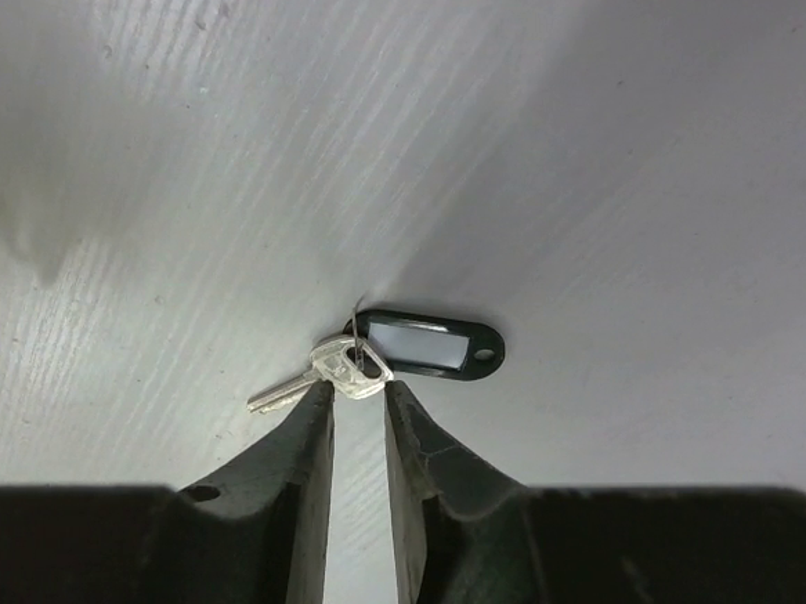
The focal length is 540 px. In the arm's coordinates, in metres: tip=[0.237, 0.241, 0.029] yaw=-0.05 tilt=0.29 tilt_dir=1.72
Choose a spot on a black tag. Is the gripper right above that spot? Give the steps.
Black tag: at (429, 344)
Spot straight below the gripper: (363, 348)
Error right in the image ≈ 0.020 m
Error up in the image ≈ 0.001 m
Image right, in the arm's axes = (cos(yaw), sin(yaw)) = (cos(-0.05), sin(-0.05)) = (0.999, -0.050)
Image up, in the arm's axes = (-sin(yaw), cos(yaw)) = (0.050, 0.999)
Move = error right × image right + error up × image up = 0.020 × (0.999, -0.050) + 0.001 × (0.050, 0.999) = (0.020, 0.000) m
Goal = tip + move = (0.237, 0.241) + (0.020, 0.000) = (0.257, 0.241) m
Distance to move = √(0.020² + 0.000²) = 0.02000 m
Lined up (within 0.02 m)? 0.02000 ≥ 0.02, so no
